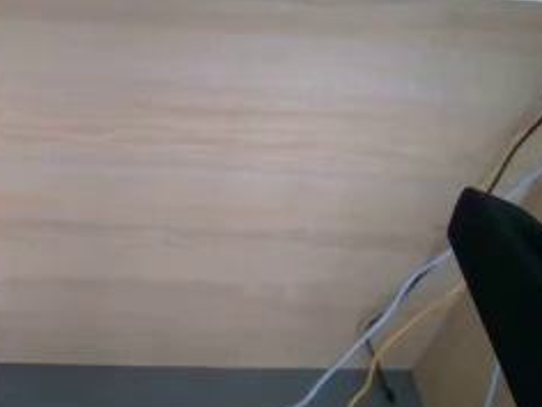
**Which is closest to the camera between the spot at (437, 17) and the spot at (60, 270)?
A: the spot at (437, 17)
B: the spot at (60, 270)**
A

**how far the spot at (437, 17) from the spot at (246, 405)
A: 37.0 centimetres
B: 64.1 centimetres**
B

**Along the viewing direction, how far away is the spot at (226, 233)?
A: 102.5 centimetres
B: 65.4 centimetres**
A

**Distance of the spot at (246, 405) from the lens?
A: 34.4 centimetres
B: 78.5 centimetres
C: 52.0 centimetres
D: 118.5 centimetres**
D

**Which is the far one, the spot at (5, 316) or the spot at (471, 44)?
A: the spot at (5, 316)
B: the spot at (471, 44)**
A

**distance the spot at (65, 242) and the spot at (60, 270)
A: 22.8 centimetres
B: 5.8 centimetres
C: 11.5 centimetres**
B

**How far away does the spot at (65, 242) sit from the point where this was shot?
A: 97.3 centimetres
B: 162.7 centimetres**
A

